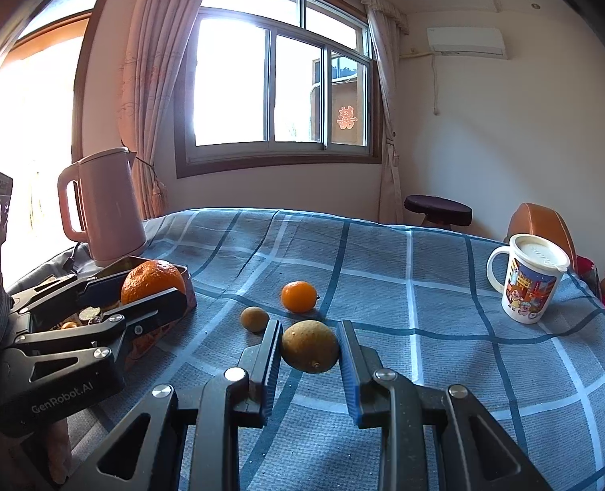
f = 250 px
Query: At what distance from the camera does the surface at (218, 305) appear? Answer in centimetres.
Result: 27.3 cm or so.
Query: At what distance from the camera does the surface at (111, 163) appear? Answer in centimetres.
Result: 34.5 cm or so.
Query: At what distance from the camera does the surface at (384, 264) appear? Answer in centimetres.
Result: 34.3 cm or so.
